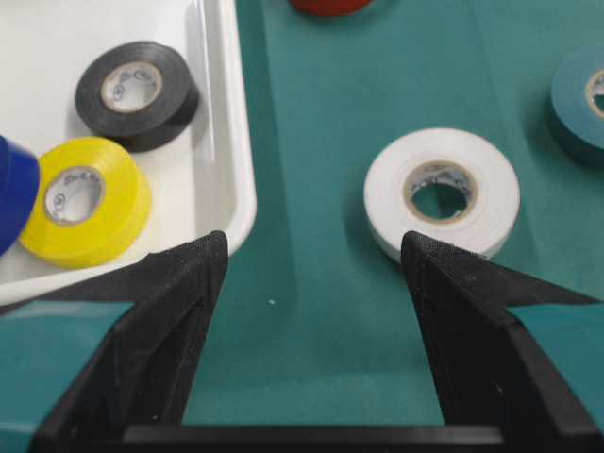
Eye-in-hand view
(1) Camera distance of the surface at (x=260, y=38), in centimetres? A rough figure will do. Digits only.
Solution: 39
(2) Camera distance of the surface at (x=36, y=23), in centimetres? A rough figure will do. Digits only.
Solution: 42
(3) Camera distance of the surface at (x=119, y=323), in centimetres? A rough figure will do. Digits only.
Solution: 10
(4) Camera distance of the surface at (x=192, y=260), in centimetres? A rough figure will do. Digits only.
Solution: 13
